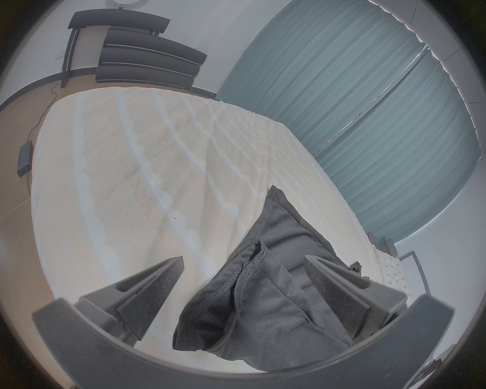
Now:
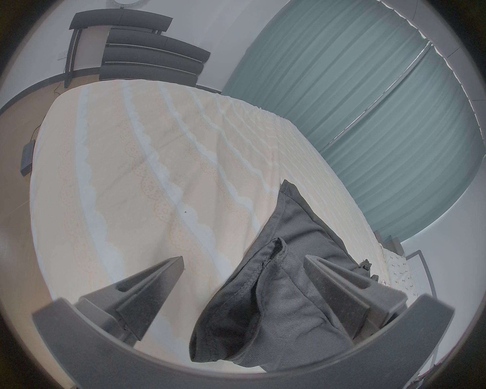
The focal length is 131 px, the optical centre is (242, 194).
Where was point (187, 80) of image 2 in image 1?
[183, 82]
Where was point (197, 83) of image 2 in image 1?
[193, 85]
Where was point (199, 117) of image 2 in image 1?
[191, 125]
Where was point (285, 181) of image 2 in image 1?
[272, 186]
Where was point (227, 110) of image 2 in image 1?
[220, 116]
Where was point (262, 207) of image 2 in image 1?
[249, 212]
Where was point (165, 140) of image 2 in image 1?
[157, 149]
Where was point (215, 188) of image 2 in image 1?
[203, 195]
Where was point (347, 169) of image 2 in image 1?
[340, 171]
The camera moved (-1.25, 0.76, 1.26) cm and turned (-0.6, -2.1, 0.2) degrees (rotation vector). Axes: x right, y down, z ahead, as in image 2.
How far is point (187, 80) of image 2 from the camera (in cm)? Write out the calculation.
Same point in image 1: (183, 82)
Lens distortion: too large to triangulate
Estimated depth ≈ 126.6 cm
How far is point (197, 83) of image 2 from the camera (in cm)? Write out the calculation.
Same point in image 1: (193, 85)
Lens distortion: too large to triangulate
Estimated depth ≈ 142.6 cm
